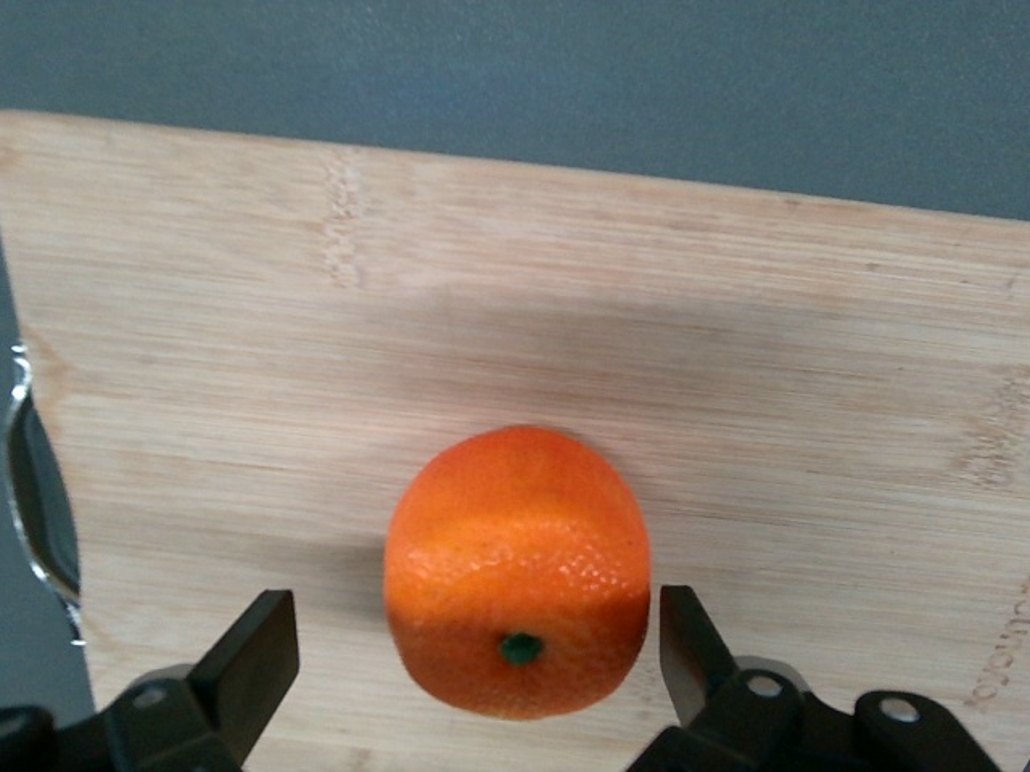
Determine whether the orange is wider than 3.7cm.
[a] No
[b] Yes

b

What's the z-distance of the orange from the camera?
[a] 8cm
[b] 13cm

b

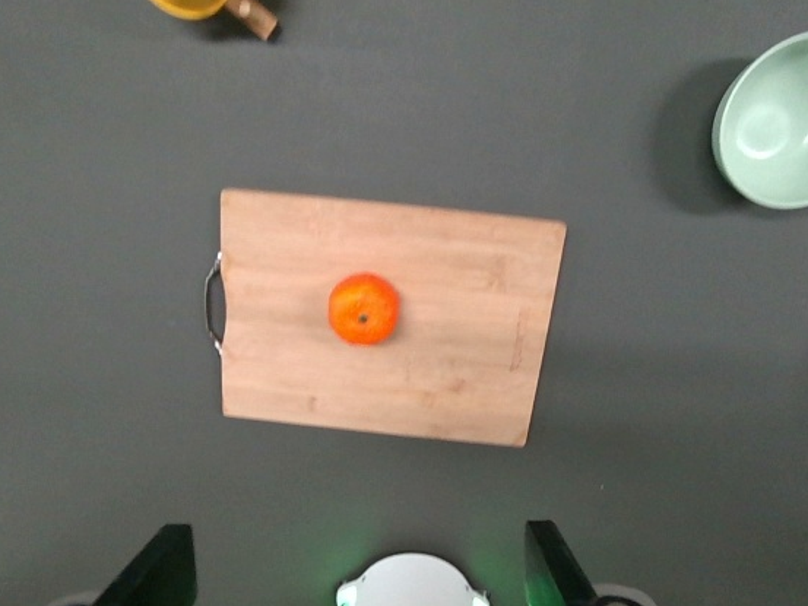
What's the z-distance of the orange from the camera?
[a] 51cm
[b] 102cm
[c] 26cm

a

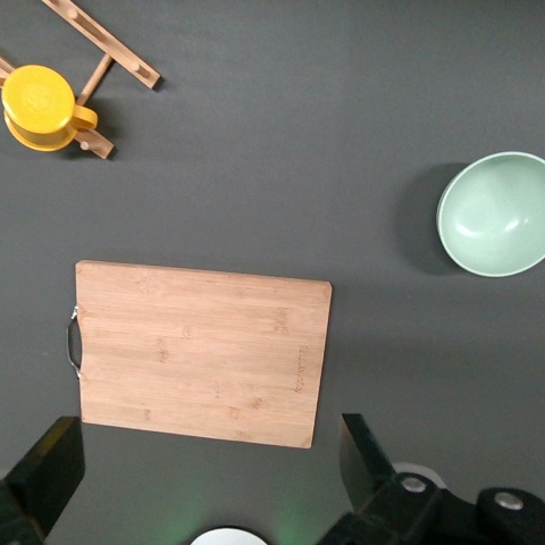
What's the z-distance of the cutting board from the camera?
[a] 120cm
[b] 247cm
[c] 59cm

c

